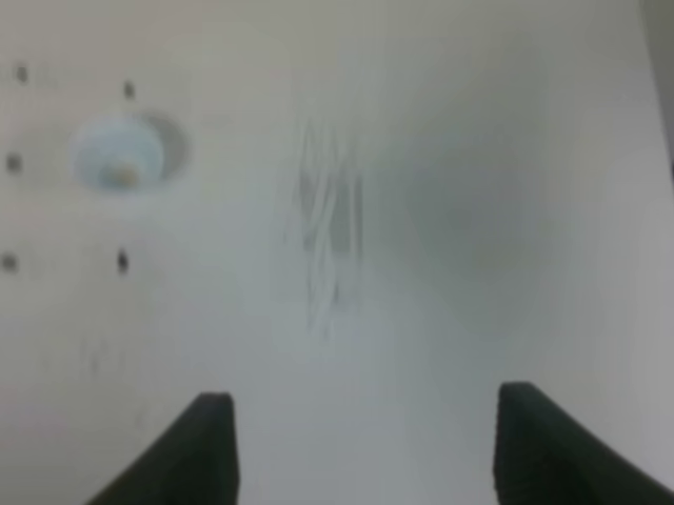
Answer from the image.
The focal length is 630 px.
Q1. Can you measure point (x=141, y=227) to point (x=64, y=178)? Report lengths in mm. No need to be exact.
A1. 61 mm

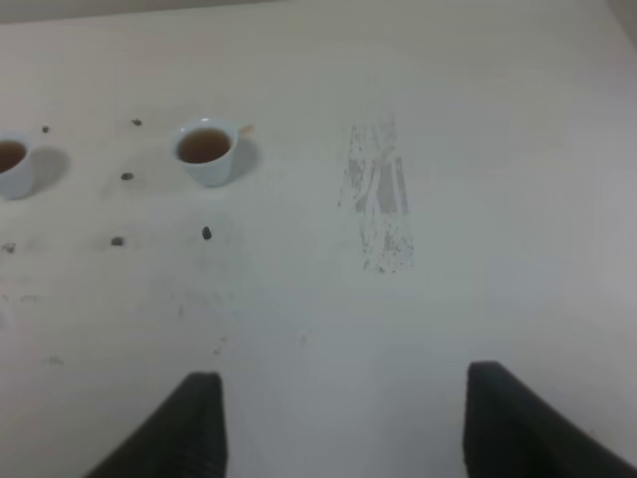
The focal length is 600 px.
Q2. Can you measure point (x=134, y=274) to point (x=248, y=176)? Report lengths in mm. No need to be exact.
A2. 124 mm

